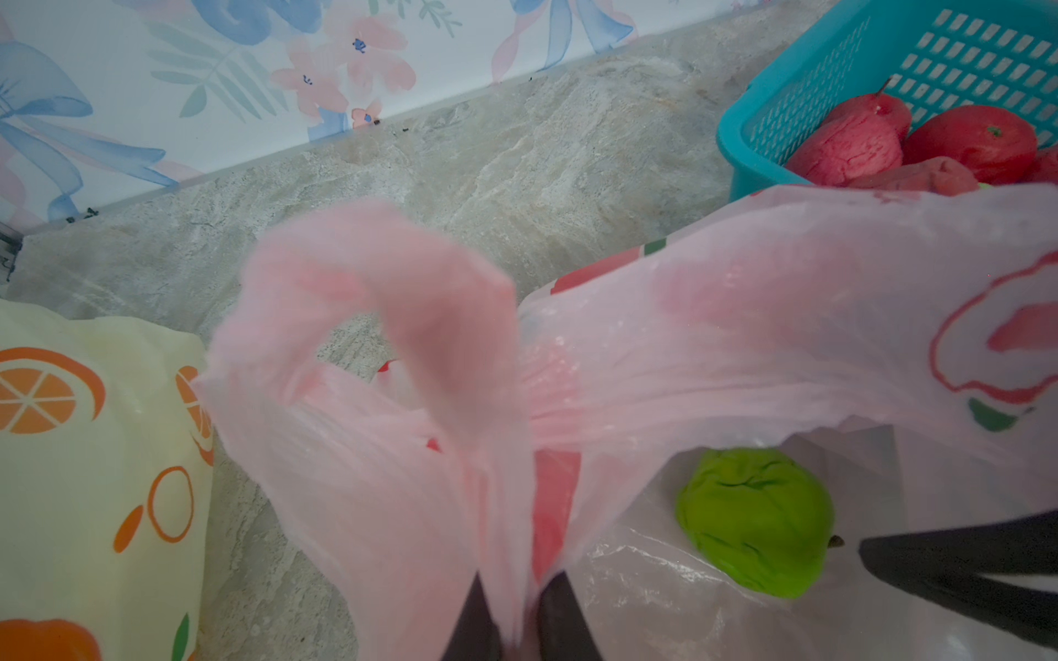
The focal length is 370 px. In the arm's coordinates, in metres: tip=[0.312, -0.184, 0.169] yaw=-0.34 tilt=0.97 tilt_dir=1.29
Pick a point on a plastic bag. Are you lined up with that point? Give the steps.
Plastic bag: at (104, 421)
Where the gripper would land, going straight down: (521, 545)
Error right in the image: about -0.198 m
Error up in the image: about 0.049 m
Image right, in the arm's axes = (cos(yaw), sin(yaw)) = (cos(-0.34), sin(-0.34)) = (0.943, -0.333)
Image up, in the arm's axes = (-sin(yaw), cos(yaw)) = (0.333, 0.943)
Move = error right * image right + error up * image up = -0.198 * (0.943, -0.333) + 0.049 * (0.333, 0.943) = (-0.170, 0.112) m
Goal = tip + move = (0.312, -0.184) + (-0.170, 0.112) = (0.142, -0.072) m
Distance to move = sqrt((-0.170)^2 + 0.112^2) = 0.204 m
Lined up (within 0.02 m)? 0.204 >= 0.02, so no
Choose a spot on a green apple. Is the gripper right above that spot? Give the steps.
Green apple: at (755, 508)
Where the gripper would land, going straight down: (521, 545)
Error right in the image: about 0.108 m
Error up in the image: about 0.017 m
Image right, in the arm's axes = (cos(yaw), sin(yaw)) = (cos(-0.34), sin(-0.34)) = (0.943, -0.333)
Image up, in the arm's axes = (-sin(yaw), cos(yaw)) = (0.333, 0.943)
Move = error right * image right + error up * image up = 0.108 * (0.943, -0.333) + 0.017 * (0.333, 0.943) = (0.108, -0.020) m
Goal = tip + move = (0.312, -0.184) + (0.108, -0.020) = (0.420, -0.204) m
Distance to move = sqrt(0.108^2 + (-0.020)^2) = 0.110 m
Lined up (within 0.02 m)? 0.110 >= 0.02, so no
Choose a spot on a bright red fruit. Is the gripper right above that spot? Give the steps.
Bright red fruit: at (854, 147)
Where the gripper would land, going straight down: (521, 545)
Error right in the image: about 0.233 m
Error up in the image: about 0.236 m
Image right, in the arm's axes = (cos(yaw), sin(yaw)) = (cos(-0.34), sin(-0.34)) = (0.943, -0.333)
Image up, in the arm's axes = (-sin(yaw), cos(yaw)) = (0.333, 0.943)
Move = error right * image right + error up * image up = 0.233 * (0.943, -0.333) + 0.236 * (0.333, 0.943) = (0.298, 0.145) m
Goal = tip + move = (0.312, -0.184) + (0.298, 0.145) = (0.610, -0.039) m
Distance to move = sqrt(0.298^2 + 0.145^2) = 0.331 m
Lined up (within 0.02 m)? 0.331 >= 0.02, so no
